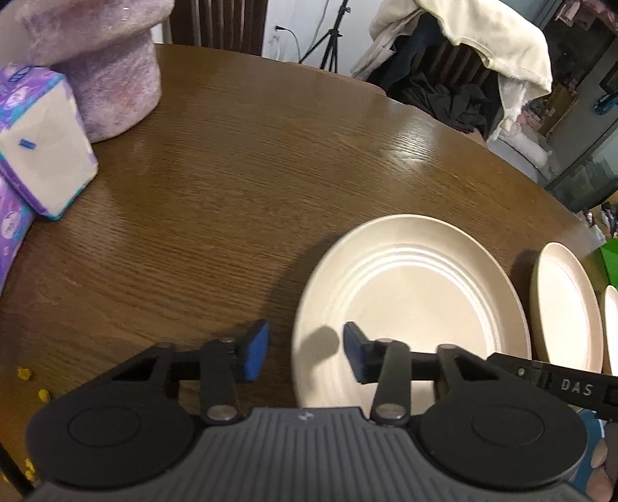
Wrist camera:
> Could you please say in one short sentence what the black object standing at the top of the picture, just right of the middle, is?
It appears to be a tripod.
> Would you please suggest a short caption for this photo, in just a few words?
Robot gripper above a tabletop
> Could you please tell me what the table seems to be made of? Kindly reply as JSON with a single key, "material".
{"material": "wood"}
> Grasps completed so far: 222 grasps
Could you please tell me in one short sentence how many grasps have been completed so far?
So far, 222 grasps have been completed.
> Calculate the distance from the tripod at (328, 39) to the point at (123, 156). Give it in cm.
Approximately 133.2 cm
